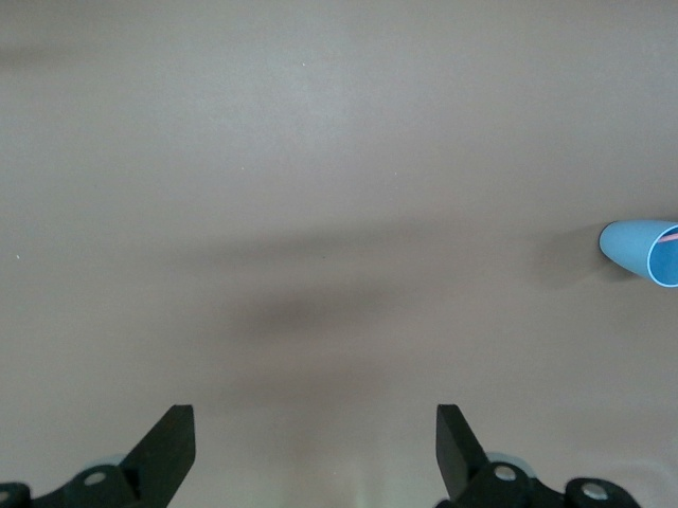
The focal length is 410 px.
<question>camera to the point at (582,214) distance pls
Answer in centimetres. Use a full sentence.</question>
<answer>Looking through the camera, the point at (582,214) is about 55.9 centimetres away.</answer>
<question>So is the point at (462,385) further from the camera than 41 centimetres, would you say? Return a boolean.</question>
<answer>True</answer>
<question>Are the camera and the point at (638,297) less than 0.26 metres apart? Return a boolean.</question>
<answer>False</answer>
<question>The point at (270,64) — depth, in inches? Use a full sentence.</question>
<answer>In this image, the depth of the point at (270,64) is roughly 18.9 inches.</answer>
